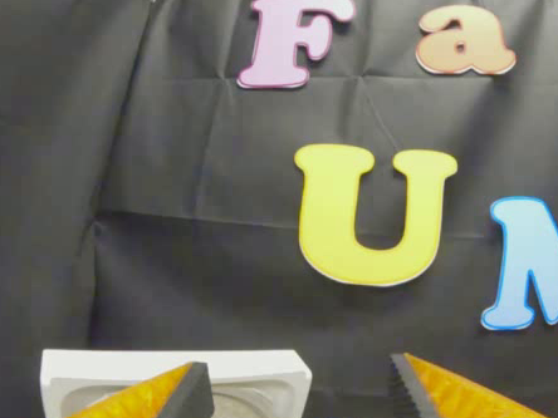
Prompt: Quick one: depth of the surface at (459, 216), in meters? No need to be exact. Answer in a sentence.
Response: From where the picture was taken, the surface at (459, 216) is about 0.81 m away.

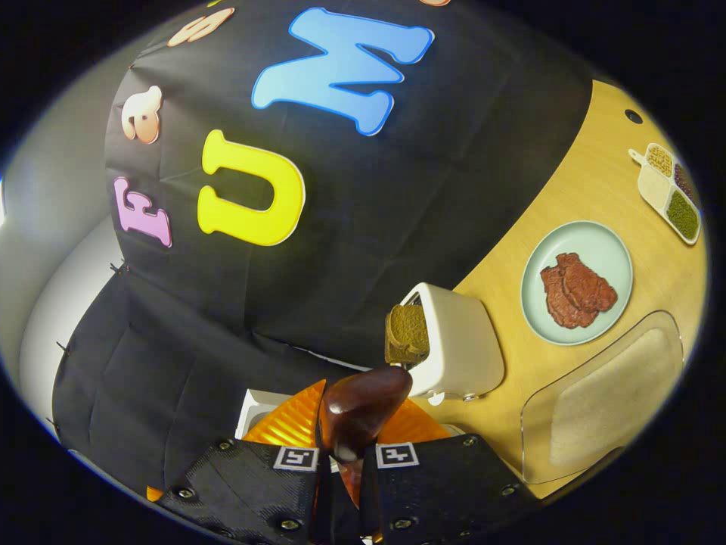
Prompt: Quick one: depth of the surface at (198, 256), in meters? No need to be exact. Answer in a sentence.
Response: From where the picture was taken, the surface at (198, 256) is about 0.61 m away.

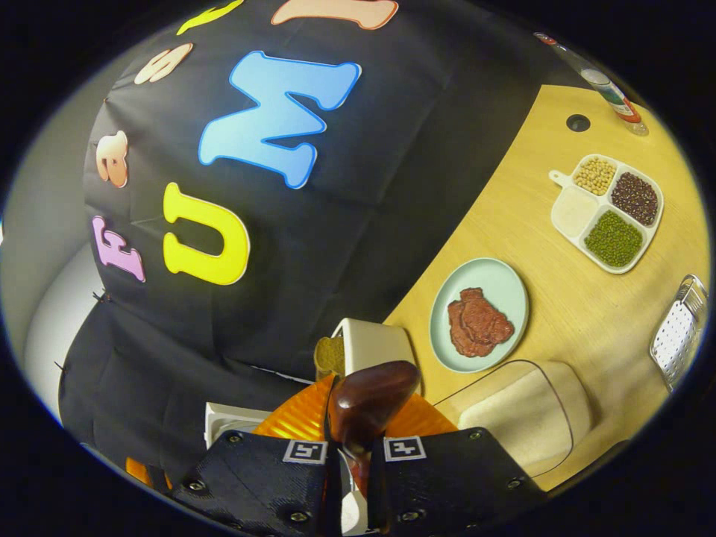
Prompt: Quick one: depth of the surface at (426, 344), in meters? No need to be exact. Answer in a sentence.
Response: From where the picture was taken, the surface at (426, 344) is about 0.46 m away.

